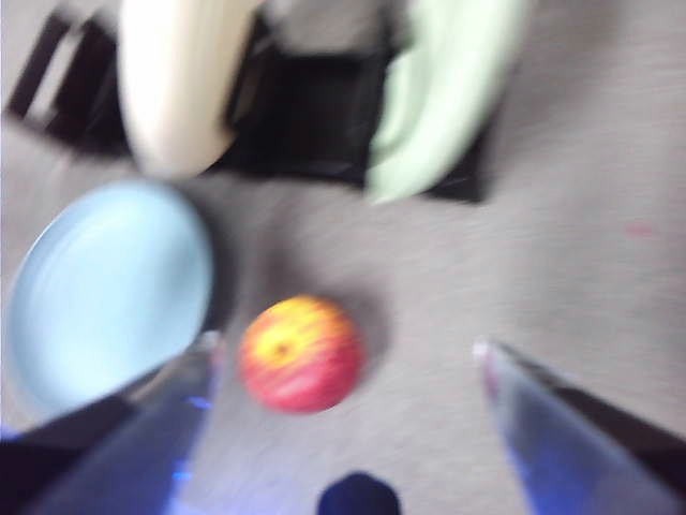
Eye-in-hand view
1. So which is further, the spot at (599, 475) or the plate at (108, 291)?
the plate at (108, 291)
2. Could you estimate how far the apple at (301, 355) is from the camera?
276 mm
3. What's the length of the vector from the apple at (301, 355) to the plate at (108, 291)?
227 mm
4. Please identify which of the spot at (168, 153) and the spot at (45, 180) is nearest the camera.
the spot at (168, 153)
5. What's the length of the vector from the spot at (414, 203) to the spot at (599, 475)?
287 mm
